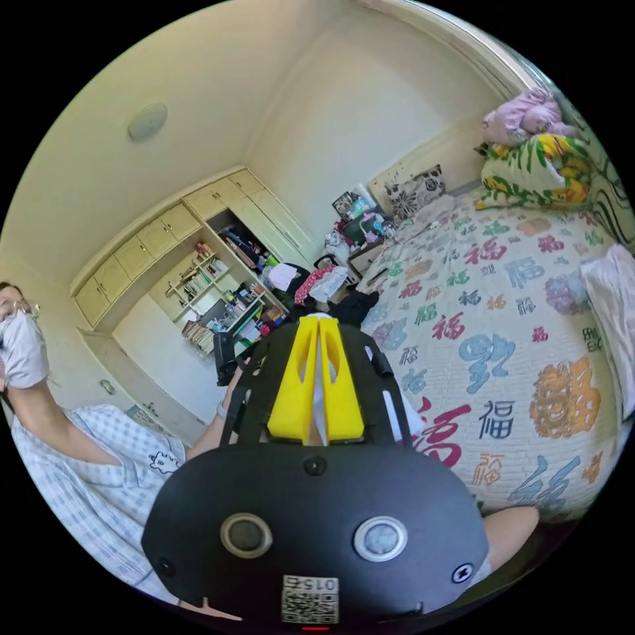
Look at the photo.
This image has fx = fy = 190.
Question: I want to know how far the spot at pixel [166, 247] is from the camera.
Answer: About 199.4cm from the camera.

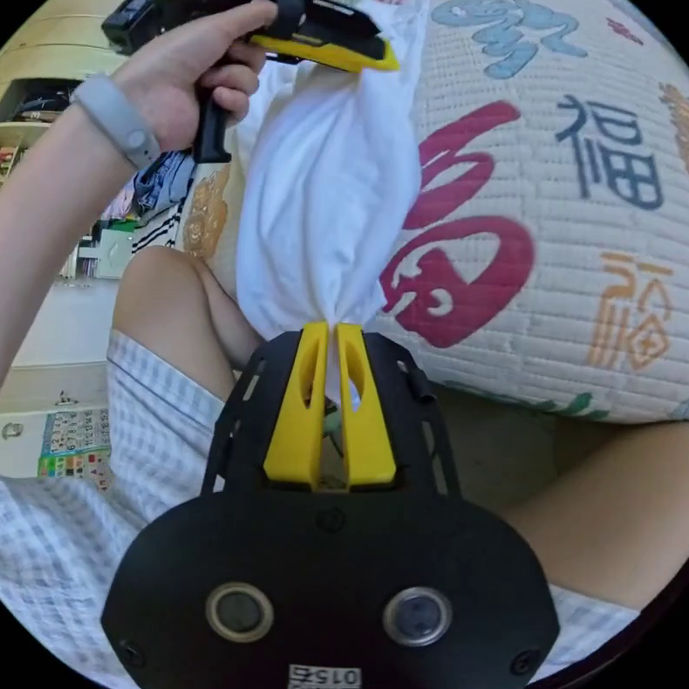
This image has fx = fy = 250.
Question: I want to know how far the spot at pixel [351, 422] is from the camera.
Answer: About 7.5cm from the camera.

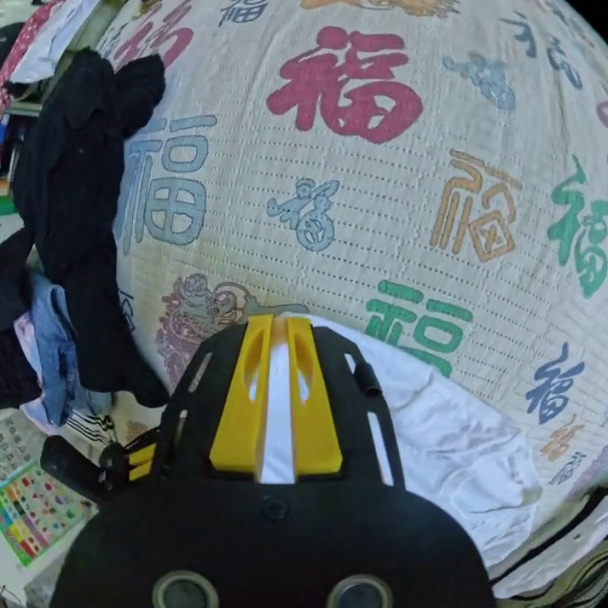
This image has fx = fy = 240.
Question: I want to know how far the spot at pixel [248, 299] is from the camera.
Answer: About 19.9cm from the camera.

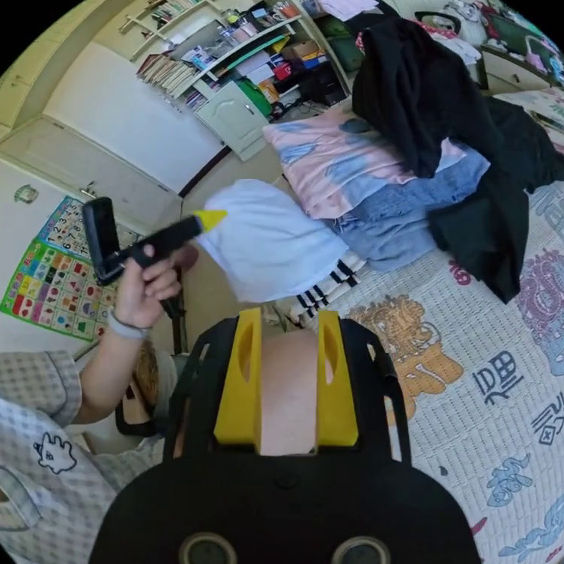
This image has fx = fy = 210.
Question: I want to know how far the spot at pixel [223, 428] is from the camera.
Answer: About 5.5cm from the camera.

